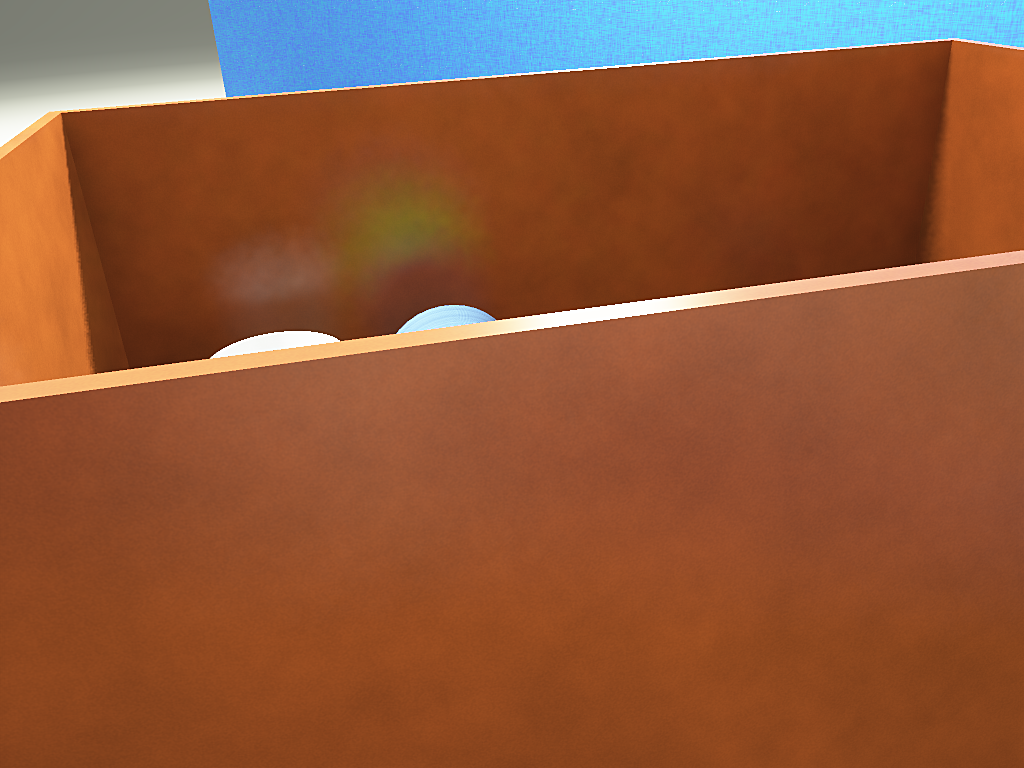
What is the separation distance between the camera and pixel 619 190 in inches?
24.00

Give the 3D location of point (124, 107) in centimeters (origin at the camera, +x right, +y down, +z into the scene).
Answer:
(-22.7, -16.2, 51.7)

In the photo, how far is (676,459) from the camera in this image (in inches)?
8.96

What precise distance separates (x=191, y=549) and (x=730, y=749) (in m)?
0.182

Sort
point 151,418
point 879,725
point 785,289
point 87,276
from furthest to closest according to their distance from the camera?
point 87,276 > point 879,725 > point 785,289 > point 151,418

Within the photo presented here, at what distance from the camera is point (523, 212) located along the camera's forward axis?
23.65 inches

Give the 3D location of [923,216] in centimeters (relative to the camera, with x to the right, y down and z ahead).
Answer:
(31.3, -12.8, 67.4)

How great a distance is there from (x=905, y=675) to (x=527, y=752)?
0.415 ft

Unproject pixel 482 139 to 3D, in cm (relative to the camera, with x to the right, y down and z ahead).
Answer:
(-1.9, -15.8, 57.3)

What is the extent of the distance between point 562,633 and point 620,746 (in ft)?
0.173

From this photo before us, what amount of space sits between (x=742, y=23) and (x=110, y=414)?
3.550 meters

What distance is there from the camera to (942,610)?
278 mm

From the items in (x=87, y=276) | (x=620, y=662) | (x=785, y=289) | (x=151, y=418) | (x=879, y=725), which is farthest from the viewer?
(x=87, y=276)

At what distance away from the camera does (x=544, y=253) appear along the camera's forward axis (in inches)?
24.30

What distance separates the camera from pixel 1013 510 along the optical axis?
10.43 inches

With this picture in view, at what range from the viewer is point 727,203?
2.075 ft

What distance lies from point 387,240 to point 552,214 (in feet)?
0.374

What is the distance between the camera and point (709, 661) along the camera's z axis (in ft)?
0.864

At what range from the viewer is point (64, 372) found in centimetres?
44.7

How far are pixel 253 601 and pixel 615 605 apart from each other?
0.097 m

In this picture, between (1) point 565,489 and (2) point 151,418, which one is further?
(1) point 565,489

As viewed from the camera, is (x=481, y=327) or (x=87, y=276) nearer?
(x=481, y=327)

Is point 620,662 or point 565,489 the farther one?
point 620,662
